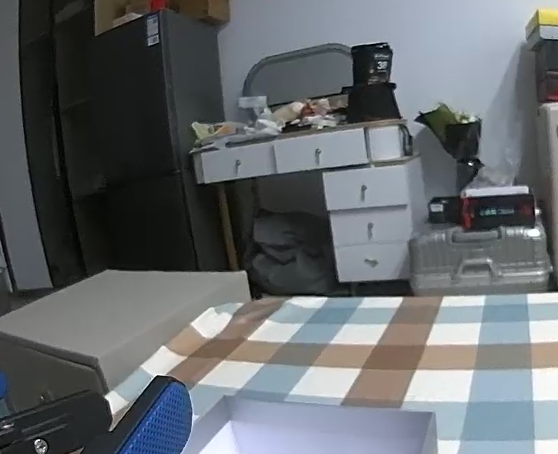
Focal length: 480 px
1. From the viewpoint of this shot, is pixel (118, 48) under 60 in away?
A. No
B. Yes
A
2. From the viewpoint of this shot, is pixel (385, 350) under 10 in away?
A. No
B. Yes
A
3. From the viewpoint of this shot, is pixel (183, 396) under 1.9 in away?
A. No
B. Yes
A
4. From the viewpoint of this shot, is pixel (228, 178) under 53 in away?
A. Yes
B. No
B
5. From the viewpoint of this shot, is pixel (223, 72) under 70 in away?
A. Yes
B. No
B
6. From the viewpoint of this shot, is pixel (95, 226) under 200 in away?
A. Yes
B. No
A
